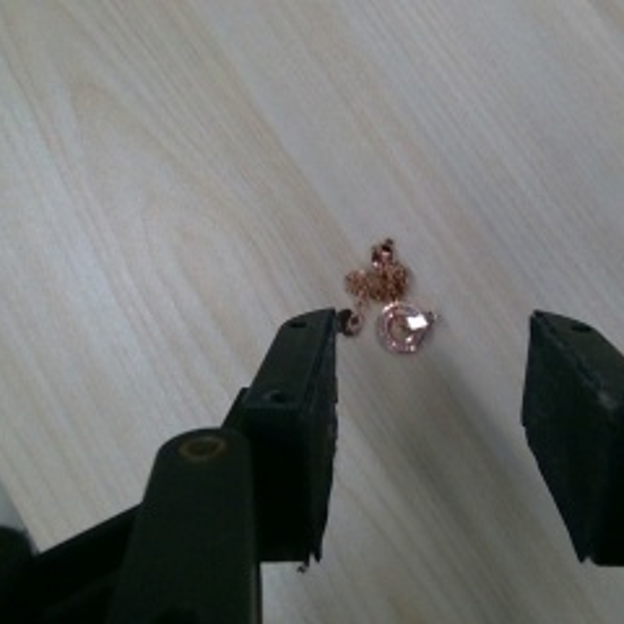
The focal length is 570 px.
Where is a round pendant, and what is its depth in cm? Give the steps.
Position in the image: (406, 323)
Edge pixels: (391, 350), (414, 304)
Span in the image = sqrt((414 - 391)^2 + (350 - 304)^2) = 51 px
Physical span ≈ 1.3 cm
Depth = focal length * physical span / span in the image = 570 * 1.3 / 51 = 14.5 cm
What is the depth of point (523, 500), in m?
0.14
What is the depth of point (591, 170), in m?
0.14
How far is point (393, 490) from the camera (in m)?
0.14
